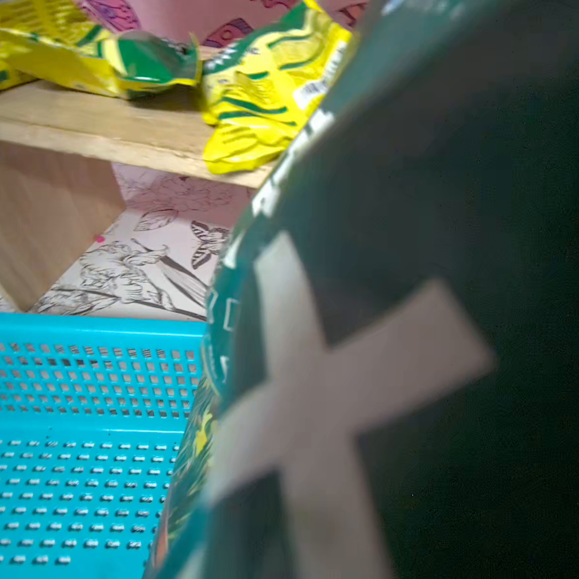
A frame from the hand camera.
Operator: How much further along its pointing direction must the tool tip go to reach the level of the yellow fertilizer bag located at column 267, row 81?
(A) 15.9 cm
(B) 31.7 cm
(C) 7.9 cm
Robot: (A) 15.9 cm
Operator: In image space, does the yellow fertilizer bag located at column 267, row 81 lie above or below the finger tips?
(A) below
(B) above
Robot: (B) above
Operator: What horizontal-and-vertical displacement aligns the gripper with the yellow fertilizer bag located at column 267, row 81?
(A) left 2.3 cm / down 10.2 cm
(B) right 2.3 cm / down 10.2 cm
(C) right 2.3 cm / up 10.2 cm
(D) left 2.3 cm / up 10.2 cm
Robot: (D) left 2.3 cm / up 10.2 cm
